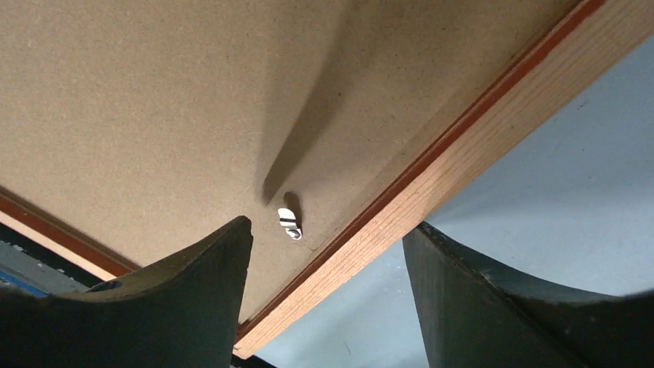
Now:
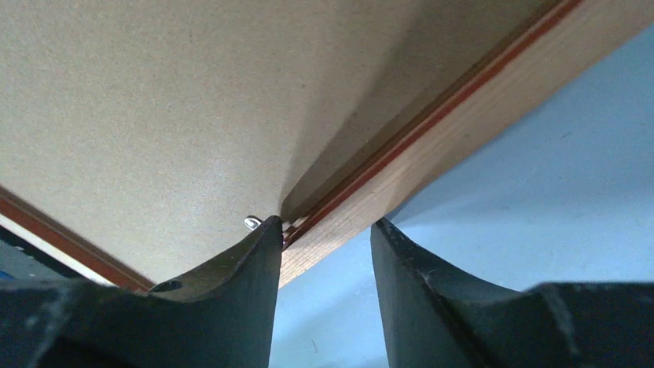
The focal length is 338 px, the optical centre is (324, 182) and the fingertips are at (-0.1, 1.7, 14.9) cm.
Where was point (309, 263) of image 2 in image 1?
[355, 269]
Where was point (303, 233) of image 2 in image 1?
[348, 239]
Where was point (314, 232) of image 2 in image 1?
[359, 237]
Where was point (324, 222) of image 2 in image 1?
[368, 227]
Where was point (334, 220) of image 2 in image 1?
[379, 224]
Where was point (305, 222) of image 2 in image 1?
[348, 227]
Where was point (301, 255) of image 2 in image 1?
[346, 262]
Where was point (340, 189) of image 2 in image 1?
[381, 192]
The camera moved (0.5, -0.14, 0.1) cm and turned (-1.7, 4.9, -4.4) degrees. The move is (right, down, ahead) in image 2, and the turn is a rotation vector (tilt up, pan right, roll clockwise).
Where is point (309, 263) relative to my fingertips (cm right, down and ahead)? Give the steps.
Match in image 1: (355, 269)
Lens distortion: small
Without the rotation = (355, 269) rotated by (1.7, -4.9, 4.4) degrees = (320, 259)
Parallax in x = 320 − 309 = 11 px
Pixels from centre = 320 − 324 = -4 px
Depth = (focal length × move right − pixels from centre × move ahead) ÷ parallax = (338 × 0.5 − (-4) × 0.1) ÷ 11 = (169 − (-0.4)) ÷ 11 = 169.4 ÷ 11 = 15.4 cm
Right of the camera = (x − centre x) × depth ÷ focal length = (309 − 324) × 15.4 ÷ 338 = -0.7 cm
Down from the camera = (y − centre y) × depth ÷ focal length = (263 − 182) × 15.4 ÷ 338 = 3.7 cm
From the fingertips = (right, down, depth) − fingertips = (-0.7, 3.7, 15.4) − (-0.1, 1.7, 14.9) = (-0.6, 2.0, 0.5) cm
Between the fingers? maybe
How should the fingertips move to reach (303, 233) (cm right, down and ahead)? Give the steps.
Match in image 1: (348, 239)
Lens distortion: small
Without the rotation = (348, 239) rotated by (1.7, -4.9, 4.4) degrees = (315, 229)
Parallax in x = 315 − 303 = 12 px
Pixels from centre = 315 − 324 = -9 px
Depth = (focal length × move right − pixels from centre × move ahead) ÷ parallax = (338 × 0.5 − (-9) × 0.1) ÷ 12 = (169 − (-0.9)) ÷ 12 = 169.9 ÷ 12 = 14.2 cm
Right of the camera = (x − centre x) × depth ÷ focal length = (303 − 324) × 14.2 ÷ 338 = -0.9 cm
Down from the camera = (y − centre y) × depth ÷ focal length = (233 − 182) × 14.2 ÷ 338 = 2.1 cm
From the fingertips = (right, down, depth) − fingertips = (-0.9, 2.1, 14.2) − (-0.1, 1.7, 14.9) = (-0.8, 0.4, -0.7) cm
Between the fingers? yes
